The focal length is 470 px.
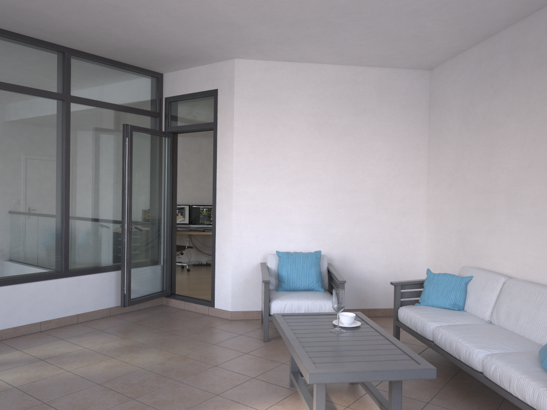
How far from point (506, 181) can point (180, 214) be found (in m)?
6.92

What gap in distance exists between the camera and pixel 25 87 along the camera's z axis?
15.0 ft

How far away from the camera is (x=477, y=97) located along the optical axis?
4595 mm

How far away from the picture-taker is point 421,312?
4.09m

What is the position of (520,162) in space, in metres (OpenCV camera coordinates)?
(2.06, -0.36, 3.95)

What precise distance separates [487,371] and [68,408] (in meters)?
2.68

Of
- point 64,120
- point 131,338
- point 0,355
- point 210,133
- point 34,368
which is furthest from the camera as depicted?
point 210,133

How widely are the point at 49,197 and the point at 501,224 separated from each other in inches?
171

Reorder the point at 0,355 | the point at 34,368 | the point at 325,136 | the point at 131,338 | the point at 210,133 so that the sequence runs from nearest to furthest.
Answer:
the point at 34,368
the point at 0,355
the point at 131,338
the point at 325,136
the point at 210,133

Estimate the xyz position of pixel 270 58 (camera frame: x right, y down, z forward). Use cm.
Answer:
(-4, -161, 521)

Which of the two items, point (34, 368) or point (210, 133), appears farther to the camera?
point (210, 133)

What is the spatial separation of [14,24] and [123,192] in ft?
6.21

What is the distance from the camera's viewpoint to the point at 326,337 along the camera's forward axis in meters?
3.10

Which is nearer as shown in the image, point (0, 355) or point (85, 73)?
point (0, 355)

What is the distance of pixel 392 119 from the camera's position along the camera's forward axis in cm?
551

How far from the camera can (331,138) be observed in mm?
5406

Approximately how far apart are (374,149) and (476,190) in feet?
4.25

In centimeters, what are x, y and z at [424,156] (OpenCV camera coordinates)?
(178, -57, 557)

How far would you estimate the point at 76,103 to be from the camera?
198 inches

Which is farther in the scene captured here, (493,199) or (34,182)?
(34,182)

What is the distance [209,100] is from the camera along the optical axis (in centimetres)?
550

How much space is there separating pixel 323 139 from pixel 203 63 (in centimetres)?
163

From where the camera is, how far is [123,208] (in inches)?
205
